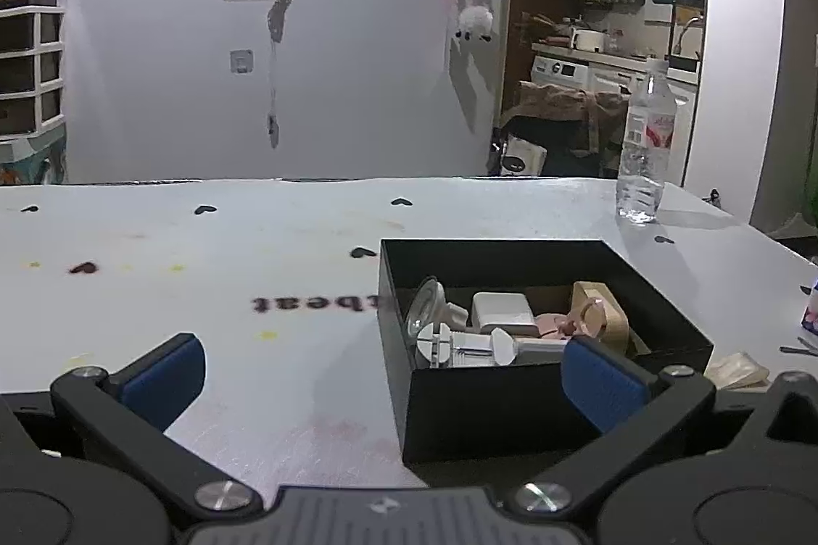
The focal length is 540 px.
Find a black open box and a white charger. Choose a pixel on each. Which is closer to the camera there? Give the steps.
Black open box: at (536, 399), depth ≈ 28.5 cm
White charger: at (504, 311), depth ≈ 40.7 cm
Depths: 28.5 < 40.7
Closer to the camera: black open box
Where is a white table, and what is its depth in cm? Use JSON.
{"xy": [93, 264], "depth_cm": 49.5}
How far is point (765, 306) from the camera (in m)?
0.47
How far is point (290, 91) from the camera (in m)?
1.30
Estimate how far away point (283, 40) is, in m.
1.26
